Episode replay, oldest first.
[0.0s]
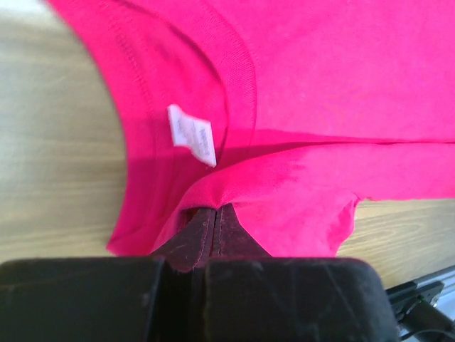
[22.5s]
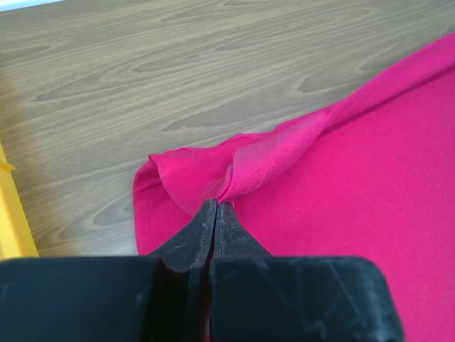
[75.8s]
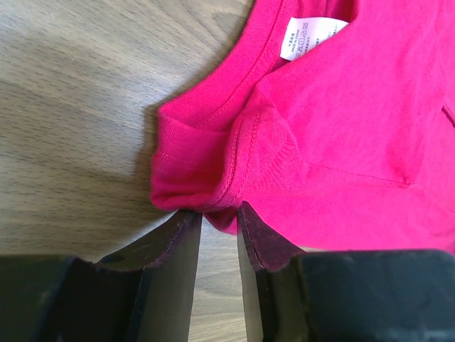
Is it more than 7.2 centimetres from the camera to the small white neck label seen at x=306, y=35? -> Yes
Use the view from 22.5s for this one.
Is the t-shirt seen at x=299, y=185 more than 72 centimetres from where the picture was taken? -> No
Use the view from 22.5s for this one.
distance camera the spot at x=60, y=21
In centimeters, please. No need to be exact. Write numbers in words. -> Thirty-seven centimetres
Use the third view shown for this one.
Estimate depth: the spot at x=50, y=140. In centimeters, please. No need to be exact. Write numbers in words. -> Eleven centimetres
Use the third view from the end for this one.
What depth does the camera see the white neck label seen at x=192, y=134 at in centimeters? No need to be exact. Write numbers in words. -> Fifteen centimetres
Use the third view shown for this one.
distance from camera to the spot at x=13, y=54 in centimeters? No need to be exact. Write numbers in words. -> Ten centimetres
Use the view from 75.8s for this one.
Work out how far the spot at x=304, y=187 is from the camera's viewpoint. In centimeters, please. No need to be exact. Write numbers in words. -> Twenty centimetres
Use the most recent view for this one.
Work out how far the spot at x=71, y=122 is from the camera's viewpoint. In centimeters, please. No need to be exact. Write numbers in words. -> Eleven centimetres
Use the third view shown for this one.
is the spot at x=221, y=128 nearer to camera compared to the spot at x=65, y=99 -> No
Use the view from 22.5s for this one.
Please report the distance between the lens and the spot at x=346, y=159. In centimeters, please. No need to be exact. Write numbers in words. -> Thirty-five centimetres
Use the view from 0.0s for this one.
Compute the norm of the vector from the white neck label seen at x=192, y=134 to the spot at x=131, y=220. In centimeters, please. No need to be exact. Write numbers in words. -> Seven centimetres
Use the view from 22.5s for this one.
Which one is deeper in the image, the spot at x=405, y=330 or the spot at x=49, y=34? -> The spot at x=49, y=34
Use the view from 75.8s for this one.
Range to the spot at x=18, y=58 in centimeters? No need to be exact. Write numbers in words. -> Ten centimetres
